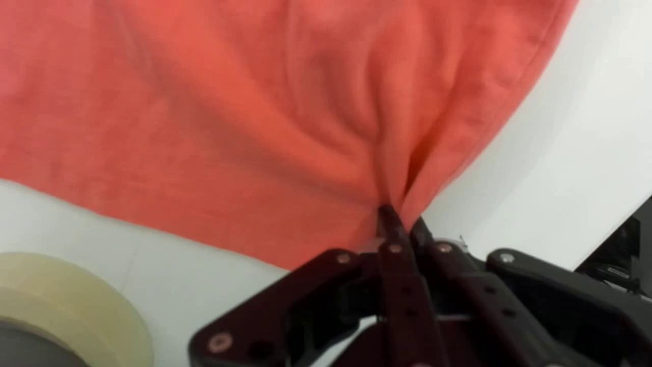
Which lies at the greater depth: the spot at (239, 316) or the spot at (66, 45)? the spot at (66, 45)
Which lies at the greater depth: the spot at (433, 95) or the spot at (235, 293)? the spot at (235, 293)
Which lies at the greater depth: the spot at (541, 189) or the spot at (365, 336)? the spot at (541, 189)
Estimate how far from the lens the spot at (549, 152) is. 0.171 m
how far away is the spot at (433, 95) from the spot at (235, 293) 0.142 m
